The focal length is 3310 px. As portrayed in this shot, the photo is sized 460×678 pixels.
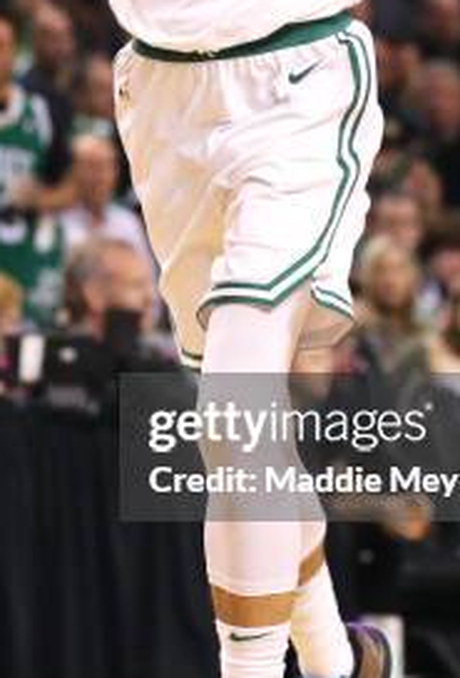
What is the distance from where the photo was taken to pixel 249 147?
605 cm

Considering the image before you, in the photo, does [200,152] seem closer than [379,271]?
Yes

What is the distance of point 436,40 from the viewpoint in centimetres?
1562

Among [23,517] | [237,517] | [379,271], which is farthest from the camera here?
[379,271]

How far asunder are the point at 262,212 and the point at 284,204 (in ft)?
0.16

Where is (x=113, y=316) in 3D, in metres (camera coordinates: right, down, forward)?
(-0.38, -0.07, 10.80)

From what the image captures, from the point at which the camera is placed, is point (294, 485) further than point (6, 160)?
No

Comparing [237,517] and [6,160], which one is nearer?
[237,517]

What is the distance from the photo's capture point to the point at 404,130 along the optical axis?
14.7 meters

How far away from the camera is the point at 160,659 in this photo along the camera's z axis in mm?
10610

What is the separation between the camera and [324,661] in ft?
22.0

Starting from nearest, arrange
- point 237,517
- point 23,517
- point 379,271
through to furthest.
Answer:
1. point 237,517
2. point 23,517
3. point 379,271

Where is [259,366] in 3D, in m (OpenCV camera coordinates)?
(0.05, 0.05, 5.94)

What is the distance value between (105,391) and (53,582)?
0.63 m

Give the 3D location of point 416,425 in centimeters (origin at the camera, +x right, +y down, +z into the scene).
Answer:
(61, 29, 1091)

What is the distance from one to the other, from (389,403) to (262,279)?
5360 mm

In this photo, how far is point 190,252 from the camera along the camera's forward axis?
6.28 m

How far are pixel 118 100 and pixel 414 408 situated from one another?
4811 millimetres

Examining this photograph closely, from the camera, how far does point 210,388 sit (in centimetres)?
595

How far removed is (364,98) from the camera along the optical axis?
619cm

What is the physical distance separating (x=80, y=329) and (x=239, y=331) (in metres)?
5.34

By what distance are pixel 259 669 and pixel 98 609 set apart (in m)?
4.57

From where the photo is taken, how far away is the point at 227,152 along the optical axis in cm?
607
